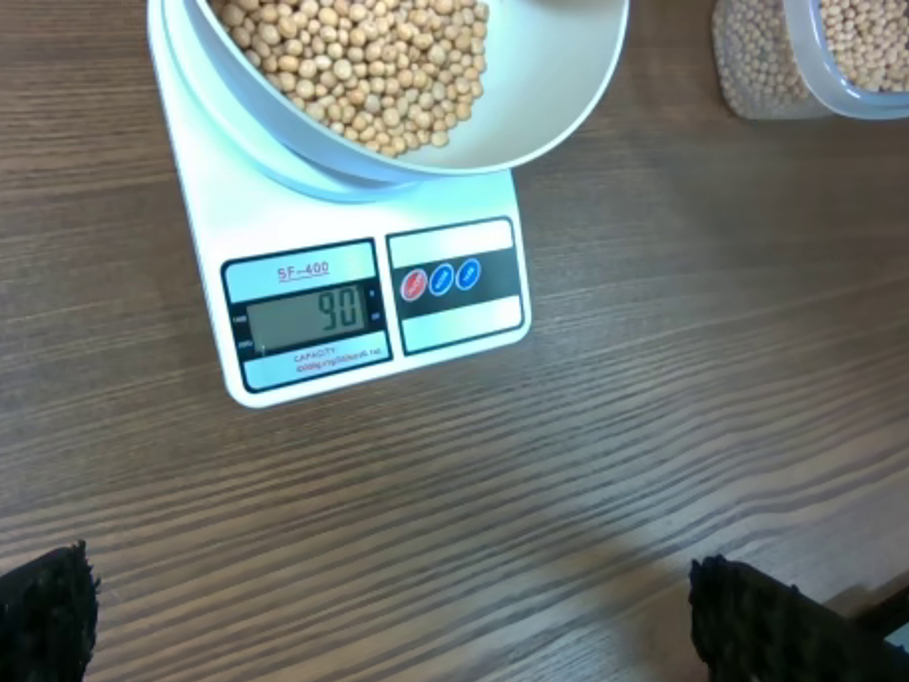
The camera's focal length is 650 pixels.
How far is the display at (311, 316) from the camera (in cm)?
28.1
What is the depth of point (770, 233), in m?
0.42
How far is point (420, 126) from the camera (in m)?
0.26
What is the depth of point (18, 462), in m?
0.24
